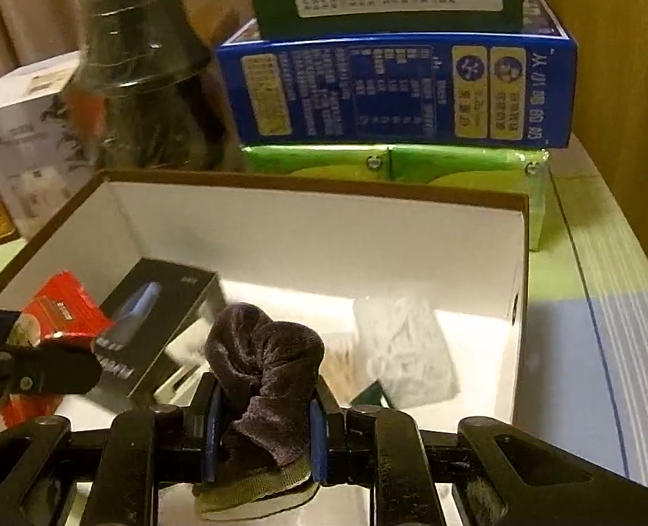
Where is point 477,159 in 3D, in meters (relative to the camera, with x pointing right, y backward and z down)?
(0.124, -0.399, -0.082)

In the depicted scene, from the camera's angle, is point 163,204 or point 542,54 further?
point 163,204

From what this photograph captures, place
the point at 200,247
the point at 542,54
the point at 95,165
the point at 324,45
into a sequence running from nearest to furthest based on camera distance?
the point at 542,54 < the point at 324,45 < the point at 200,247 < the point at 95,165

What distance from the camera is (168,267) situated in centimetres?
41.4

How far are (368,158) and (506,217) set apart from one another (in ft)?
0.470

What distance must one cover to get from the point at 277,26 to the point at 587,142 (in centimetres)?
45.2

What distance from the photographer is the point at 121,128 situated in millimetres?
431

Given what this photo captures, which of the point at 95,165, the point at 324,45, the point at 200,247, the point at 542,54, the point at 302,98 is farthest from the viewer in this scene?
the point at 95,165

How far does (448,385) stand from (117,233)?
309mm

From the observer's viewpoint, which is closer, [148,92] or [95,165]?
[148,92]

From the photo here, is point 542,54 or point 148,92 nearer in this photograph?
point 542,54

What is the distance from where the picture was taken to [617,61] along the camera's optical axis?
53.1cm

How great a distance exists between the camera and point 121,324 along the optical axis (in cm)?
37.1

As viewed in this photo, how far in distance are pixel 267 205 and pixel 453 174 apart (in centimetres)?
15.2

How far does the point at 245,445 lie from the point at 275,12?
0.340m

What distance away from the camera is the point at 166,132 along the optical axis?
43.6cm

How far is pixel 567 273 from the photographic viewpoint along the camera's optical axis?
416mm

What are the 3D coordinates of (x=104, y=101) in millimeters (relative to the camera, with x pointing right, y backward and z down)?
(-198, -430, -150)

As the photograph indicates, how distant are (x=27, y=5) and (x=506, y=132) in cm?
147.7

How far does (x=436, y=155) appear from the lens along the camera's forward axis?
1.333 ft

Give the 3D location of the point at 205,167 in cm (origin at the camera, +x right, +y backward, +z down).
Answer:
(-10.7, -46.0, -8.8)

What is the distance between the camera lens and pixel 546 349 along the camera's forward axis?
1.192 feet

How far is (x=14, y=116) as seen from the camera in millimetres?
429
